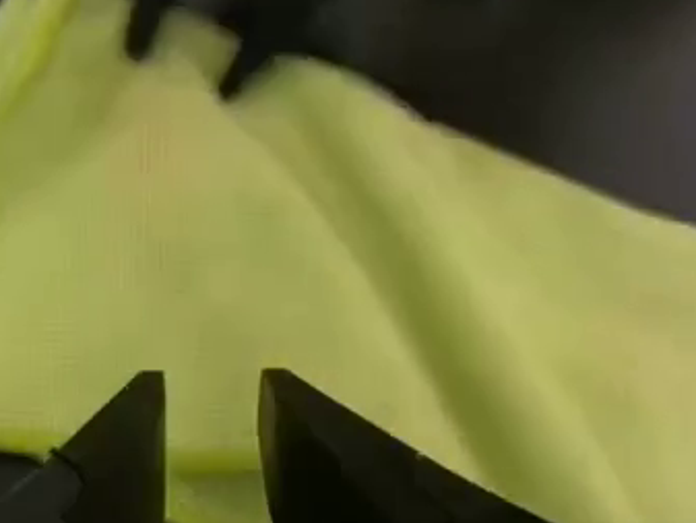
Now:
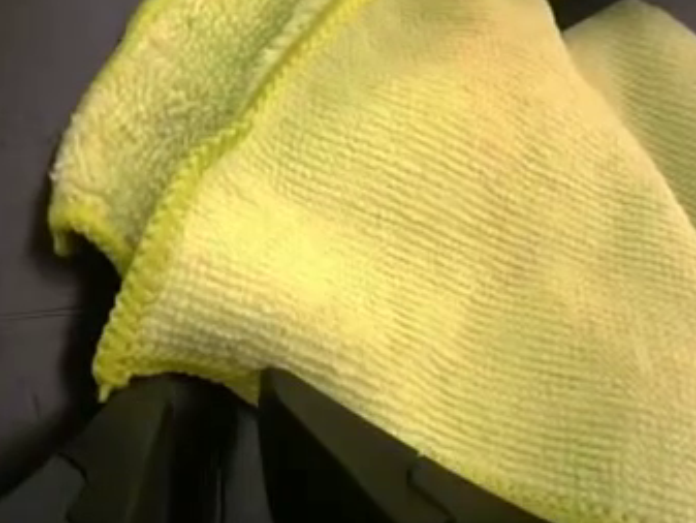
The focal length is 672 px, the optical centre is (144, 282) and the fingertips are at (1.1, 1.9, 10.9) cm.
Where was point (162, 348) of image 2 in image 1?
out of view
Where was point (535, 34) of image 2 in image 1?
[202, 112]
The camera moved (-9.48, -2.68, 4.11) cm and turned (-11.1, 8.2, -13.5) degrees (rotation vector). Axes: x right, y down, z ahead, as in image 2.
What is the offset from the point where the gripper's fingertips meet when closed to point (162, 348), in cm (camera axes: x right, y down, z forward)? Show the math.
Match in image 1: out of view, so can't triangulate
Estimated depth ≈ 10.7 cm
Right of the camera = (x - centre x) * depth / focal length = (162 - 144) * 10.7 / 672 = 0.3 cm
Down from the camera = (y - centre y) * depth / focal length = (348 - 282) * 10.7 / 672 = 1.1 cm
From the fingertips = (right, down, depth) - fingertips = (0.3, 1.1, 10.7) - (1.1, 1.9, 10.9) = (-0.8, -0.8, -0.2) cm
Between the fingers? yes
